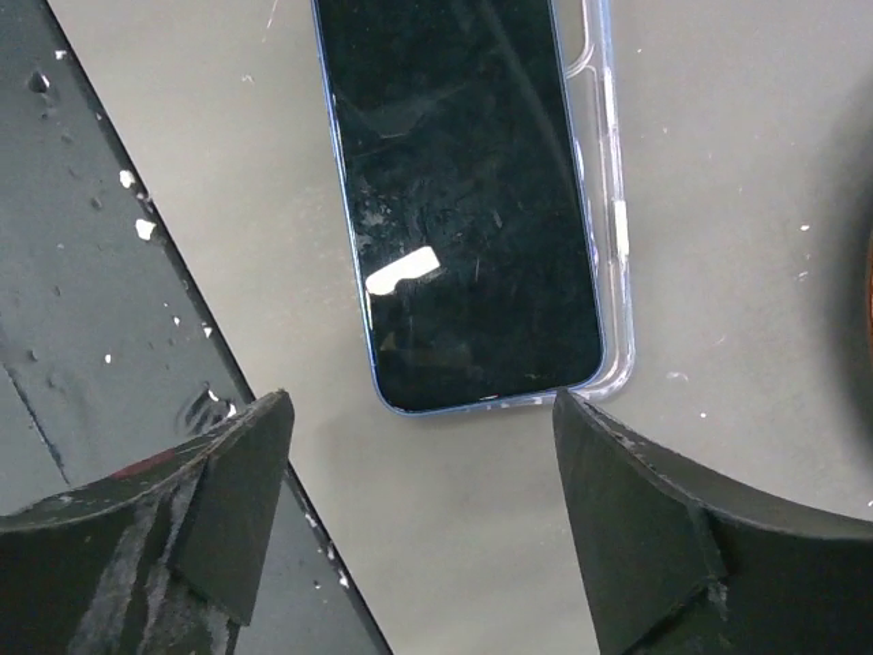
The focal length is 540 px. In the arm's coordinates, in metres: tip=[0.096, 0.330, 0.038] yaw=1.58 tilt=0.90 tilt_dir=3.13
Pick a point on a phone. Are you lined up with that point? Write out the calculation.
Phone: pixel (459, 164)
Spot straight below the gripper: (422, 400)
Gap right in the picture ≈ 0.010 m
Gap up in the picture ≈ 0.070 m
Picture right, in the arm's axes = (cos(yaw), sin(yaw)) = (cos(1.58), sin(1.58)) = (-0.009, 1.000)
Picture up, in the arm's axes = (-sin(yaw), cos(yaw)) = (-1.000, -0.009)
Move = gap right * picture right + gap up * picture up = 0.010 * (-0.009, 1.000) + 0.070 * (-1.000, -0.009) = (-0.070, 0.009) m
New position = tip + move = (0.096, 0.330) + (-0.070, 0.009) = (0.026, 0.339) m
Length of the move = sqrt((-0.070)^2 + 0.009^2) = 0.071 m
Lined up (within 0.02 m)? 0.071 >= 0.02, so no
